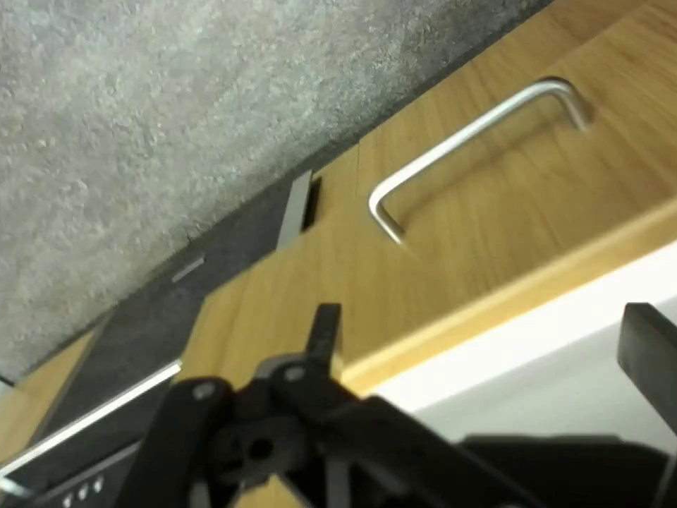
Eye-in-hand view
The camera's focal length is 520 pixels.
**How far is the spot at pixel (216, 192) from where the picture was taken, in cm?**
Approx. 111.2 cm.

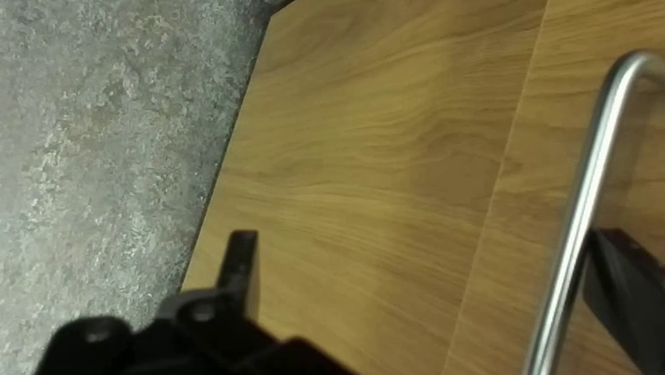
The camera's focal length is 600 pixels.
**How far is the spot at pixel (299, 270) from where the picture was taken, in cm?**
Approx. 45.9 cm.

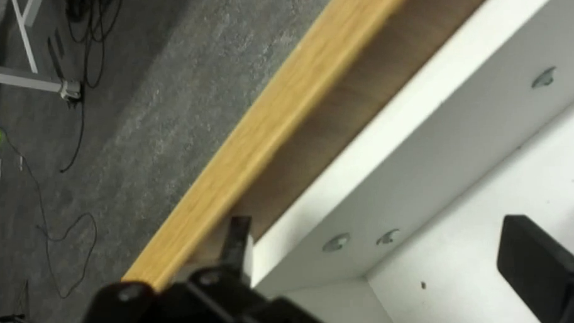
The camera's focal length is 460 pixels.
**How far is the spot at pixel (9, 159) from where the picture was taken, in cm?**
Approx. 281.0 cm.

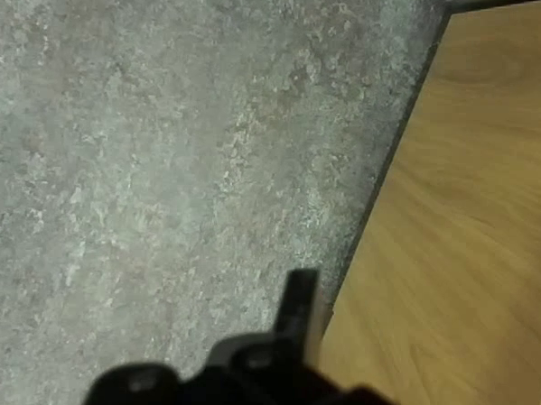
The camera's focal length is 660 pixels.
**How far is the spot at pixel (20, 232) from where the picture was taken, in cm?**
Approx. 100.3 cm.

